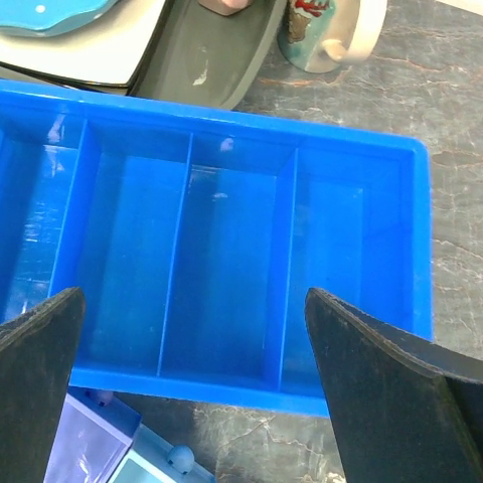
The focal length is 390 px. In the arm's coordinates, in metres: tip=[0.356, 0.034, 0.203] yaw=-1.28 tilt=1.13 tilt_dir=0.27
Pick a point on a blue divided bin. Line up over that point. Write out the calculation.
Blue divided bin: at (194, 220)
Going straight down, the gripper lands at: (183, 325)
Error right in the image ~ 0.009 m
Error up in the image ~ 0.089 m
Image right, in the arm's axes = (cos(yaw), sin(yaw)) = (cos(-1.28), sin(-1.28)) = (0.287, -0.958)
Image up, in the arm's axes = (-sin(yaw), cos(yaw)) = (0.958, 0.287)
Move = error right * image right + error up * image up = 0.009 * (0.287, -0.958) + 0.089 * (0.958, 0.287) = (0.088, 0.017) m
Target = tip + move = (0.356, 0.034) + (0.088, 0.017) = (0.444, 0.051) m
Length of the move = sqrt(0.088**2 + 0.017**2) = 0.090 m
Lined up before the move (within 0.02 m)? 0.090 >= 0.02, so no
